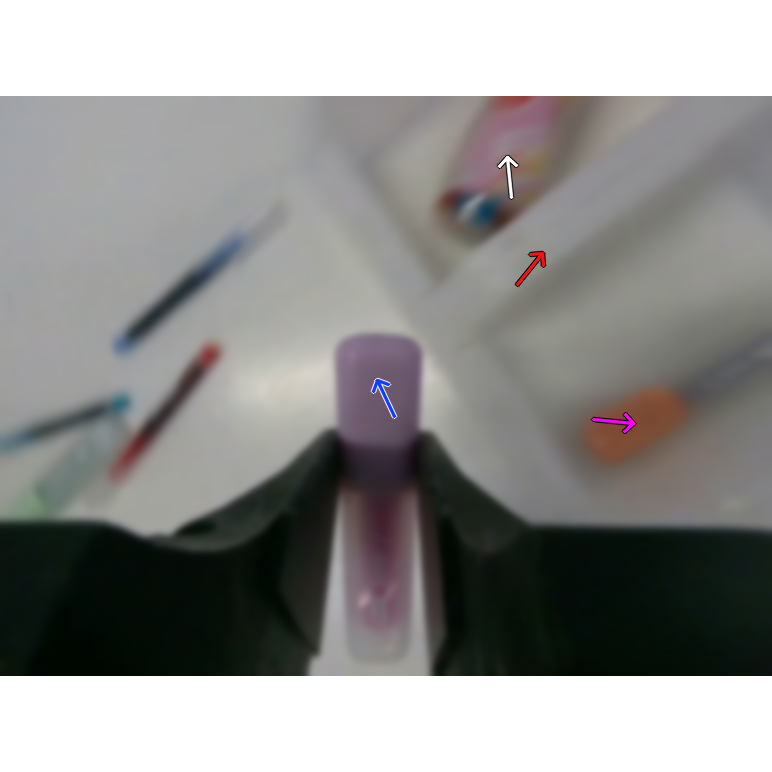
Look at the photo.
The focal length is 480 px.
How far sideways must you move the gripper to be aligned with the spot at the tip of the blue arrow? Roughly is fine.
right 1 mm
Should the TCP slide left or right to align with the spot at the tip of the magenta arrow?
right
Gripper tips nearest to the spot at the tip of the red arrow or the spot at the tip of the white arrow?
the spot at the tip of the red arrow
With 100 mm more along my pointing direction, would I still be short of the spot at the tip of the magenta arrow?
nope
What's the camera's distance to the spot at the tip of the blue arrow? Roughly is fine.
around 123 mm
